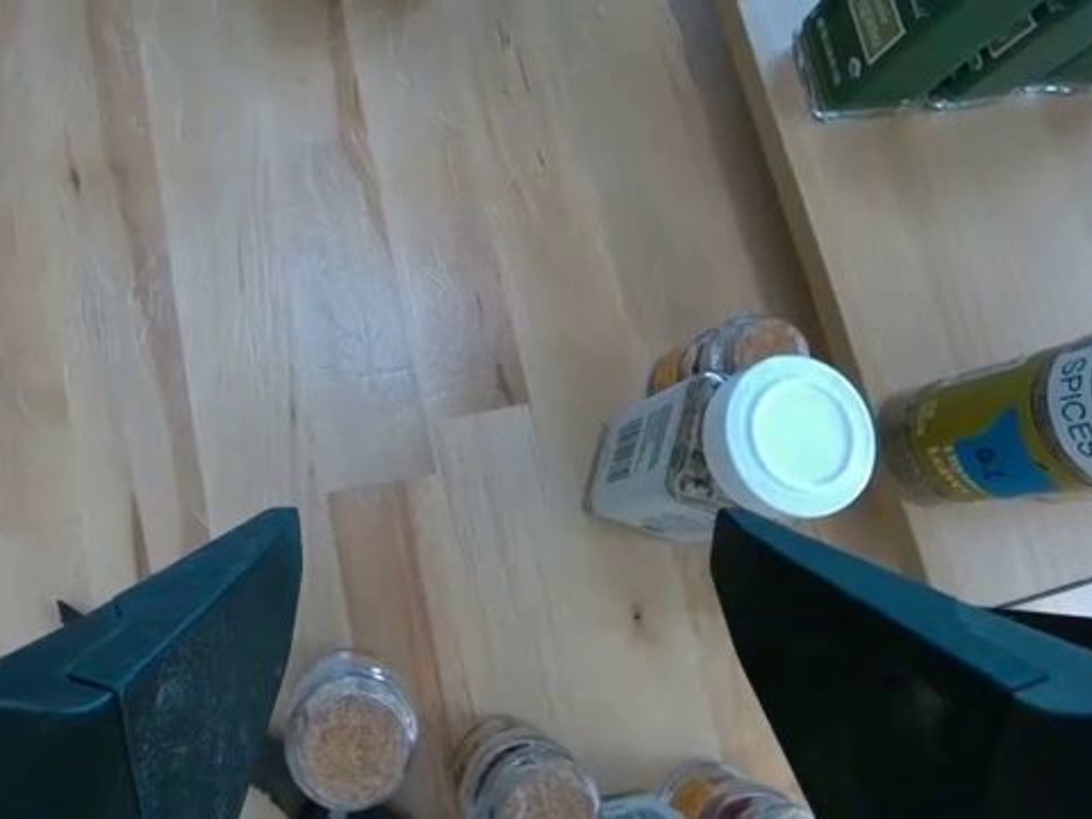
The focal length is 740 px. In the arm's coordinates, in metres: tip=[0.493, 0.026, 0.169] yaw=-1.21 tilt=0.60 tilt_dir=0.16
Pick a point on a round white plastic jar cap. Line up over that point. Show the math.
Round white plastic jar cap: pixel (788, 435)
Spot straight below the gripper: (406, 564)
Error right in the picture ~ 0.092 m
Error up in the picture ~ 0.031 m
Picture right, in the arm's axes = (cos(yaw), sin(yaw)) = (cos(-1.21), sin(-1.21)) = (0.353, -0.936)
Picture up, in the arm's axes = (-sin(yaw), cos(yaw)) = (0.936, 0.353)
Move = error right * picture right + error up * picture up = 0.092 * (0.353, -0.936) + 0.031 * (0.936, 0.353) = (0.061, -0.075) m
Goal = tip + move = (0.493, 0.026) + (0.061, -0.075) = (0.554, -0.049) m
Length of the move = sqrt(0.061**2 + (-0.075)**2) = 0.097 m
Lined up to begin with (within 0.02 m)? 0.097 >= 0.02, so no
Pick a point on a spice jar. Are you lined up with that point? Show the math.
Spice jar: pixel (353, 720)
Spot straight below the gripper: (406, 564)
Error right in the picture ~ -0.020 m
Error up in the picture ~ -0.046 m
Picture right, in the arm's axes = (cos(yaw), sin(yaw)) = (cos(-1.21), sin(-1.21)) = (0.353, -0.936)
Picture up, in the arm's axes = (-sin(yaw), cos(yaw)) = (0.936, 0.353)
Move = error right * picture right + error up * picture up = -0.020 * (0.353, -0.936) + (-0.046) * (0.936, 0.353) = (-0.050, 0.002) m
Goal = tip + move = (0.493, 0.026) + (-0.050, 0.002) = (0.443, 0.028) m
Length of the move = sqrt((-0.050)**2 + 0.002**2) = 0.050 m
Lined up (within 0.02 m)? 0.050 >= 0.02, so no
